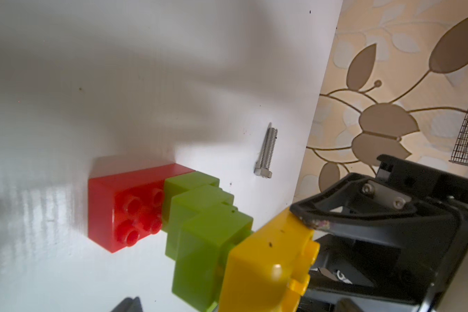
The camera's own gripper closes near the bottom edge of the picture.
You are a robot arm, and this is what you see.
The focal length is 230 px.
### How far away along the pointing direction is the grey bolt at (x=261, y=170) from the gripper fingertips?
21.4 centimetres

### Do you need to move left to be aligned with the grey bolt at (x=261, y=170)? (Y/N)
N

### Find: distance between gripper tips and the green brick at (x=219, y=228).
3.2 centimetres

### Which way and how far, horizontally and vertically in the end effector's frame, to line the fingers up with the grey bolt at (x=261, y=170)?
3.0 centimetres right and 4.1 centimetres down

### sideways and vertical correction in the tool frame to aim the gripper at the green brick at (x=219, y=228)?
0.8 centimetres left and 2.7 centimetres up

